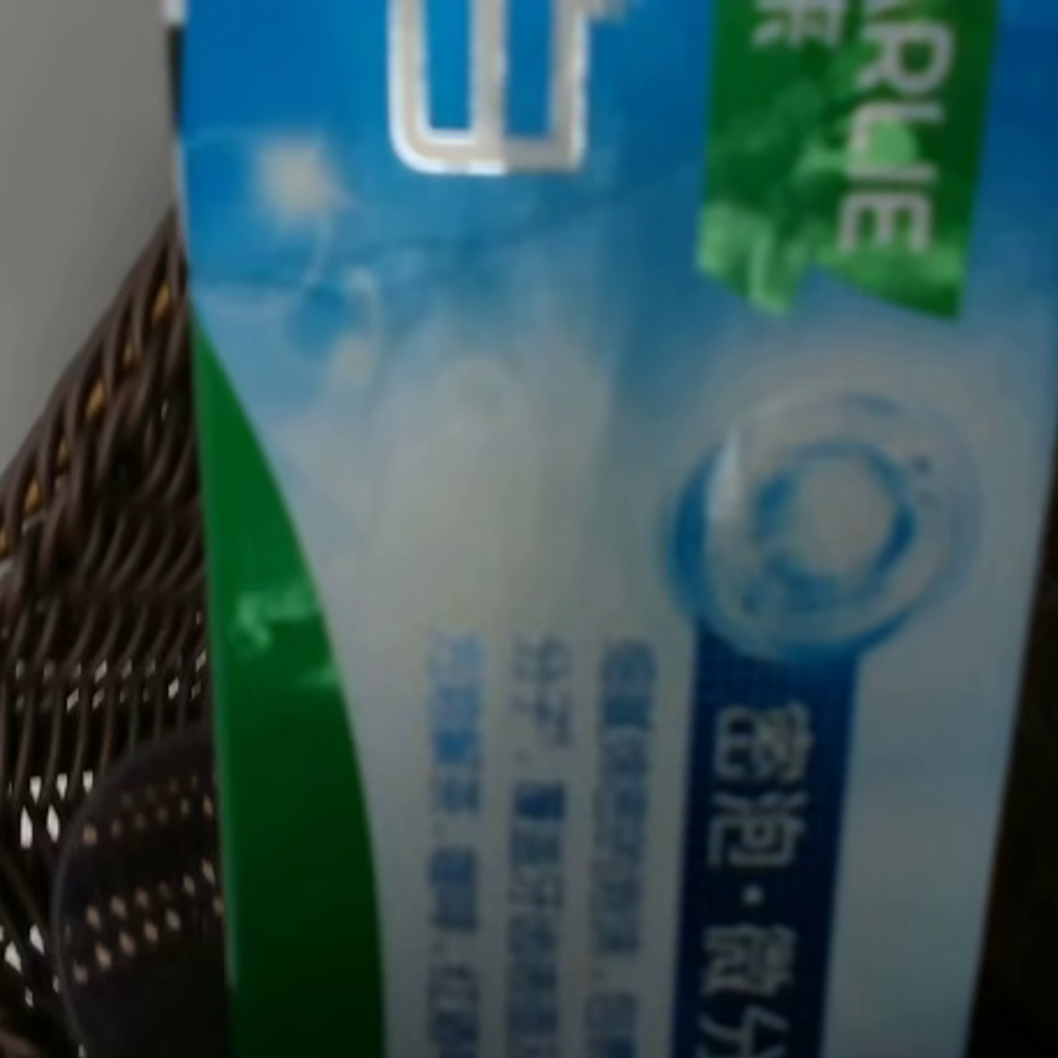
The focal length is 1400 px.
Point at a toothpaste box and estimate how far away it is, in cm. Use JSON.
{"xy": [636, 324], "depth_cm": 7.4}
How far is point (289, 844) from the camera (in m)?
0.08
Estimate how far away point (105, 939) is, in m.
0.27
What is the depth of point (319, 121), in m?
0.07
